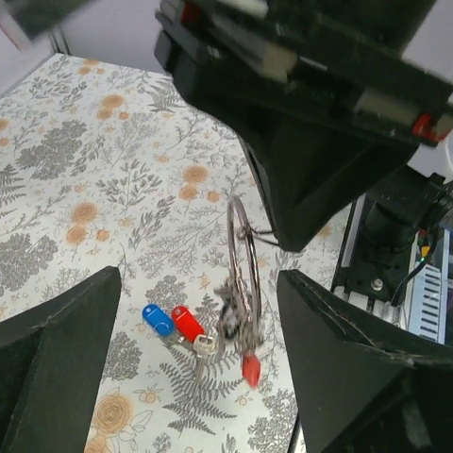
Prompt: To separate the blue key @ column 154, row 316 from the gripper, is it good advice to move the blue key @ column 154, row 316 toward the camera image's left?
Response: yes

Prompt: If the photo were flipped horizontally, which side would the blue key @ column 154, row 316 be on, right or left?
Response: right

